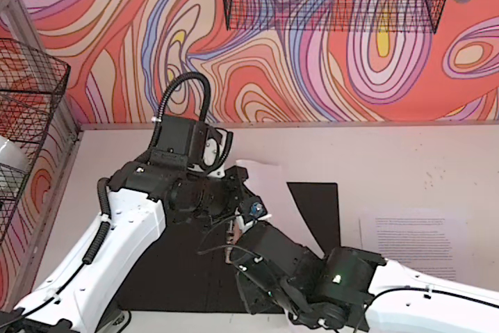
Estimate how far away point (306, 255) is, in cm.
58.3
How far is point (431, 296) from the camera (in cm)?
50.2
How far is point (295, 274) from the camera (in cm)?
56.6
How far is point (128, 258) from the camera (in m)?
0.54
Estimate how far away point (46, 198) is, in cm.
115.4
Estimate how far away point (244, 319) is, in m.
0.93
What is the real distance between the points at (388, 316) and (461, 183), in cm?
68.6
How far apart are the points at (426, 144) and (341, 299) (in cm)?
75.2
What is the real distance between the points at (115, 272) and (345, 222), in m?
0.61
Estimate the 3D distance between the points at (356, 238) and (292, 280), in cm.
49.1
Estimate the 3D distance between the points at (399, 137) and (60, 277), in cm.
91.1
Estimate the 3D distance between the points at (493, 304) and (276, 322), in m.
0.51
